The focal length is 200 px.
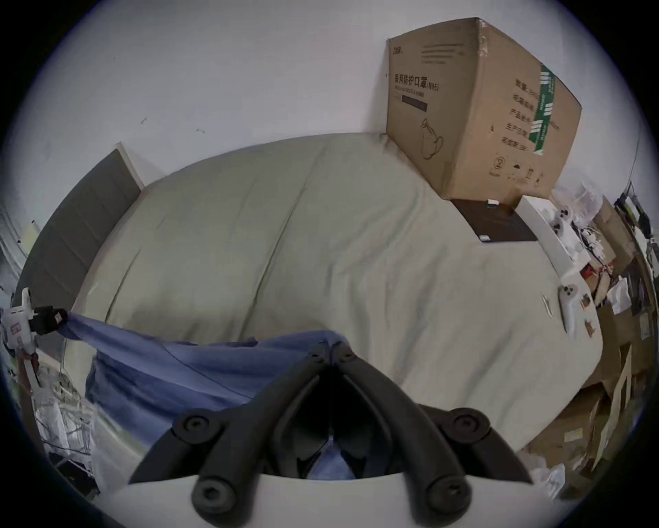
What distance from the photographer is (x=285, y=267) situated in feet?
1.134

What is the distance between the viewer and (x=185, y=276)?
35.1cm

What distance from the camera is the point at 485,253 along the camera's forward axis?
1.097 feet

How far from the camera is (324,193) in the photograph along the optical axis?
47.6cm

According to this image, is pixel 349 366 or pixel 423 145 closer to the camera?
pixel 349 366

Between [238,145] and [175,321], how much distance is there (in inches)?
35.41

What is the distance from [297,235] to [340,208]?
124 mm

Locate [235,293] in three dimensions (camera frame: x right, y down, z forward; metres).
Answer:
(-0.166, 0.052, 0.319)

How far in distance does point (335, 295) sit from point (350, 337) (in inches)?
2.82

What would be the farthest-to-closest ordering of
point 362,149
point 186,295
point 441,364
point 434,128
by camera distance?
point 362,149
point 434,128
point 186,295
point 441,364

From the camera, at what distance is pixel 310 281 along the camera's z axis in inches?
12.78

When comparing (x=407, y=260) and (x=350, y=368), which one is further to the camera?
(x=407, y=260)

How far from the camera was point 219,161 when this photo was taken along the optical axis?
2.437 feet

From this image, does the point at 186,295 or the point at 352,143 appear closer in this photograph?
the point at 186,295

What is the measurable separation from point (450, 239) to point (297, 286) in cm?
32.7

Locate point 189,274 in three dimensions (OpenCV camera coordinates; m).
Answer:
(-0.302, 0.023, 0.352)

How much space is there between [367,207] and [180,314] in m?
0.456

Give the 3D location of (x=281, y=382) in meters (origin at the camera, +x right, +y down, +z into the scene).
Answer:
(-0.020, 0.048, 0.068)

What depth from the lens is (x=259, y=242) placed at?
0.389 m

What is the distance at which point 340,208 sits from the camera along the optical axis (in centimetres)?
43.4

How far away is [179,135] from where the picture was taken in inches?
26.54

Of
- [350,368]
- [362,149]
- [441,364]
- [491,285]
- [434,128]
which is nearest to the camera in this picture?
[350,368]

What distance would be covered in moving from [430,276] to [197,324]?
0.422 meters
